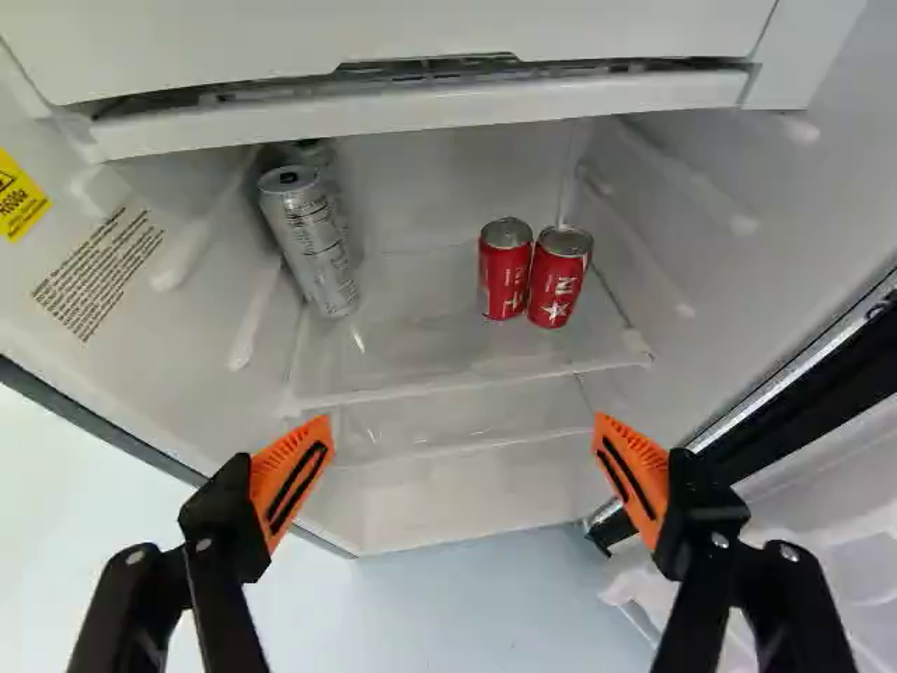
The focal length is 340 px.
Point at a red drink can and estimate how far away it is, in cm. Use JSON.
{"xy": [562, 258], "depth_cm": 32.4}
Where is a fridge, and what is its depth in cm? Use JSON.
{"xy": [715, 136], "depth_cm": 24.8}
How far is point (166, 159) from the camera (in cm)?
21.0
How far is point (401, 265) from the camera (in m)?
0.506
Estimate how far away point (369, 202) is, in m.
0.452
